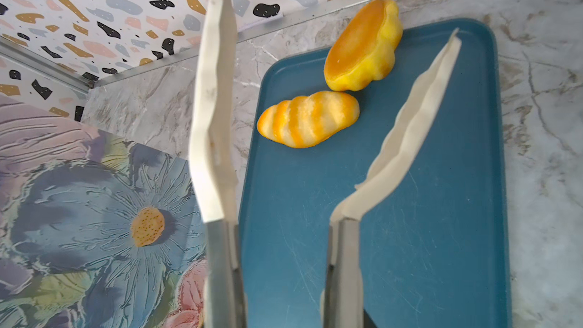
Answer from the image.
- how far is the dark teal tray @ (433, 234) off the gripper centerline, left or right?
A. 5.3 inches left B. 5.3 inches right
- B.
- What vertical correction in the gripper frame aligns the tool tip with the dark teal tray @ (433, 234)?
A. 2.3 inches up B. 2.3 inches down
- B.
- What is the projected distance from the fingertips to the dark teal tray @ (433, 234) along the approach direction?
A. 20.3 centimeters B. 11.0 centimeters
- B.
